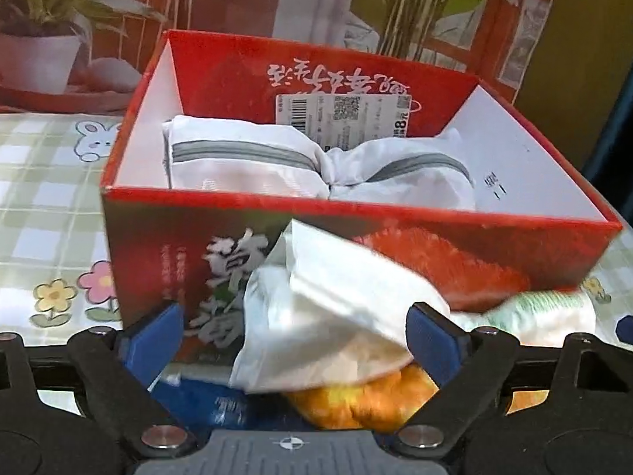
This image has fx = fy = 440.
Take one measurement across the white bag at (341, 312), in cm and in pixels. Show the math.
Physical span ≈ 6.6 cm
Edge pixels: (313, 387), (366, 248)
Span in the image = √((366 - 313)² + (387 - 248)²) = 149 px
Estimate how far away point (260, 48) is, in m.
0.35
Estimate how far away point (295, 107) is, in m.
0.39
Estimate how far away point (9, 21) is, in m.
0.47
